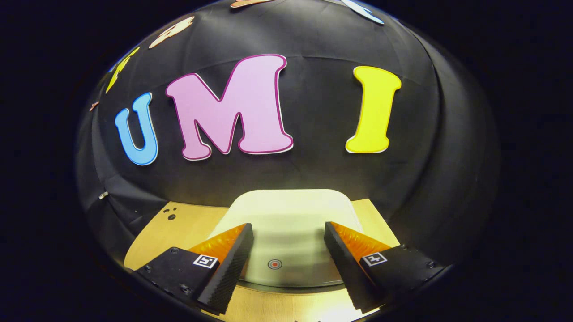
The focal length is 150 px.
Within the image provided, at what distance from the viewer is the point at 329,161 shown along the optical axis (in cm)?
41.2

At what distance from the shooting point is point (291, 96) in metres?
0.302

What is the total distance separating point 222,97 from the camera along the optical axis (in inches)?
11.63

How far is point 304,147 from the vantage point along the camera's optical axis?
38.5cm

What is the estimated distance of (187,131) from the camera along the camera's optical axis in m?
0.343

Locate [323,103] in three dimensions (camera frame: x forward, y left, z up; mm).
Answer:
(310, -89, 170)

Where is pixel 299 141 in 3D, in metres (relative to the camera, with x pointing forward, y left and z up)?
(0.374, -0.034, 0.071)

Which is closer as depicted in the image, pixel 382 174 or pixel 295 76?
pixel 295 76

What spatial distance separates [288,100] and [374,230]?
21.16 inches

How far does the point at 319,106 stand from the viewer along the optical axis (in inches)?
12.44

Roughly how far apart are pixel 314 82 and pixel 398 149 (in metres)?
0.361

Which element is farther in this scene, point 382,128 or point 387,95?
point 382,128

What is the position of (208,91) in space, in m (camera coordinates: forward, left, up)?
(0.280, 0.197, 0.213)

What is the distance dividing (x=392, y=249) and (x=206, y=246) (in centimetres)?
14.1

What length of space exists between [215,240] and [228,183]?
39.8 centimetres

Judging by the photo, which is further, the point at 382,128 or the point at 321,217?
the point at 382,128

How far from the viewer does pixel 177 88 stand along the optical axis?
260mm

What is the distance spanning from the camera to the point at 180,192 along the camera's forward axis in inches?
20.98

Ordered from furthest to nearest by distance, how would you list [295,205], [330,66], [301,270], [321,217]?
[330,66] > [295,205] > [321,217] > [301,270]

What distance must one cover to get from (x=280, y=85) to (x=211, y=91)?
17.5cm

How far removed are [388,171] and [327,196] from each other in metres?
0.355

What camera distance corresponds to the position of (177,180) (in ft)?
1.571

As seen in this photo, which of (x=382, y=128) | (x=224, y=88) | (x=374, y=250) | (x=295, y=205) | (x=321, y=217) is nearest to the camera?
(x=374, y=250)
